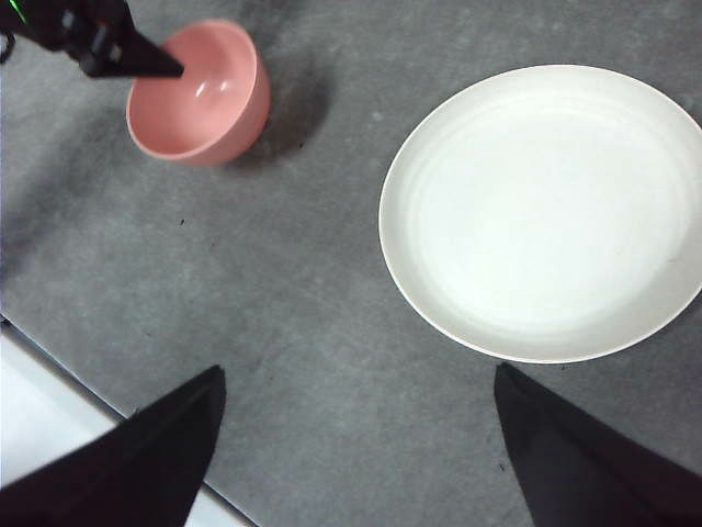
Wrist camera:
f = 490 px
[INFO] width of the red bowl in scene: 11.7 centimeters.
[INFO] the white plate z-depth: 32.6 centimeters.
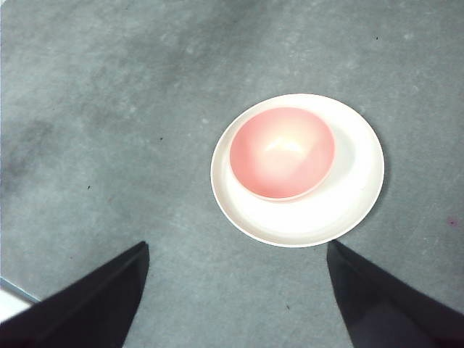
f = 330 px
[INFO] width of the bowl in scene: 11.8 centimeters.
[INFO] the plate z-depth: 37.3 centimeters.
